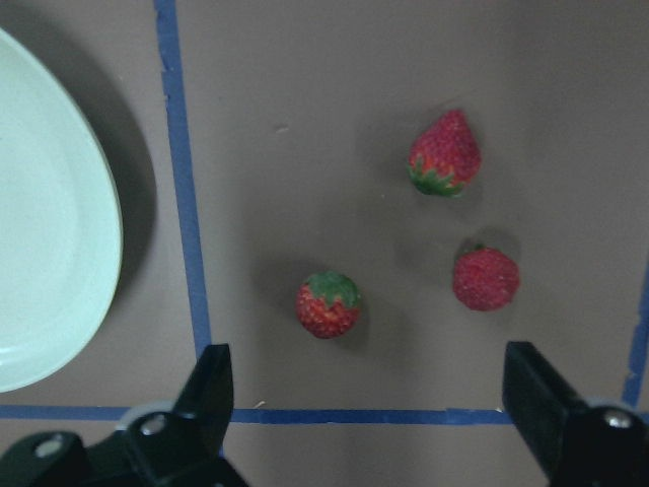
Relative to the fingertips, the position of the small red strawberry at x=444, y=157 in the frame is higher.
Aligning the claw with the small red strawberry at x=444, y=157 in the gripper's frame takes 3 centimeters right and 6 centimeters up.
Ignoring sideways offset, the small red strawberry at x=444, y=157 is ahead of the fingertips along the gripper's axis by 6 centimeters.
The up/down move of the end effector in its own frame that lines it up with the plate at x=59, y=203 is 4 centimeters up.
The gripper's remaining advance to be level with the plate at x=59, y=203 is 8 centimeters.
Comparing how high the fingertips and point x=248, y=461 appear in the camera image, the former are higher.
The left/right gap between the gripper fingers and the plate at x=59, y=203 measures 15 centimeters left.
